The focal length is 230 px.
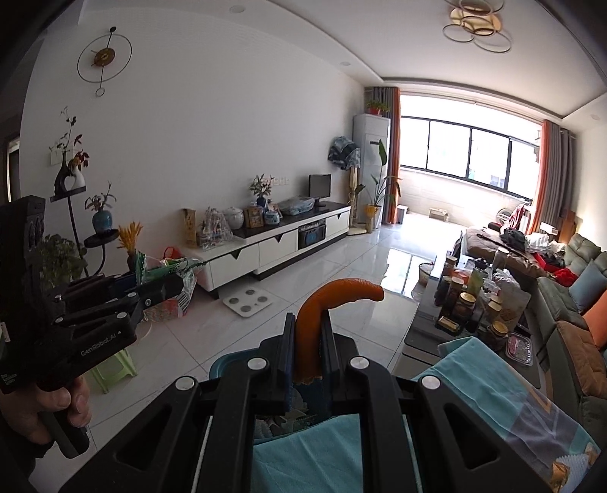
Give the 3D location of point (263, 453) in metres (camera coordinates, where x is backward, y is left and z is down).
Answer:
(-0.193, 0.048, 0.212)

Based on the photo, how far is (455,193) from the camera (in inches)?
153.03

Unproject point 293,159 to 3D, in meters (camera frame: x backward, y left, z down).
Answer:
(-2.363, 0.135, -1.131)

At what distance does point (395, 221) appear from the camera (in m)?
3.675

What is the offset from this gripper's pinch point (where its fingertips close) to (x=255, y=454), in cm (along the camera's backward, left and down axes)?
(-6.1, 5.8, 17.6)

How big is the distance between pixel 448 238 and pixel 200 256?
3.563 m

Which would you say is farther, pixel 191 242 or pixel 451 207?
pixel 451 207

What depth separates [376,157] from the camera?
3.006 metres

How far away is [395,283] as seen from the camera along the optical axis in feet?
6.642

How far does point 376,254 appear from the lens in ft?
8.519

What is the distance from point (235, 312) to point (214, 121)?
1484mm

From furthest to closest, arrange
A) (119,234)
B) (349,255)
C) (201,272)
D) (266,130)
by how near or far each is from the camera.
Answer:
(349,255) > (266,130) > (201,272) > (119,234)

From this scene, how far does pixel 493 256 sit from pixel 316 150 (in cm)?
227.6

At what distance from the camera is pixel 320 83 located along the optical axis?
2.247 m

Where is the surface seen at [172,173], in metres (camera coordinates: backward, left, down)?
(-1.404, 0.967, -0.652)

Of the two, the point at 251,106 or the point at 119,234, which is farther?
the point at 251,106

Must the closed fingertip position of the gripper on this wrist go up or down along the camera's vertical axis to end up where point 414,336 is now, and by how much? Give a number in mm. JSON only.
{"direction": "down", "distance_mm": 251}

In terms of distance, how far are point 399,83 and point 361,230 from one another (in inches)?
95.25

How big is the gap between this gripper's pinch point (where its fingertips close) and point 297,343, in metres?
0.032

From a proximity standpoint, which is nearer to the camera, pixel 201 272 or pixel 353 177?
pixel 201 272

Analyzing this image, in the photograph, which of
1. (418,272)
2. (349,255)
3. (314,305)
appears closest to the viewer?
(314,305)

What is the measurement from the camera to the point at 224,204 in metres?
1.864

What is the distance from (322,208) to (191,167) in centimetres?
155.7

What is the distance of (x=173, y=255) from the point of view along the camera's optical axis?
4.916ft

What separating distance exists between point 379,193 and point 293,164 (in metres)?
1.495

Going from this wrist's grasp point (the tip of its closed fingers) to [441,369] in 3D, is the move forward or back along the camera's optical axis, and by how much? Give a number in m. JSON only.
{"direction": "forward", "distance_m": 0.172}

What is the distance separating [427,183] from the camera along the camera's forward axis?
419.6cm
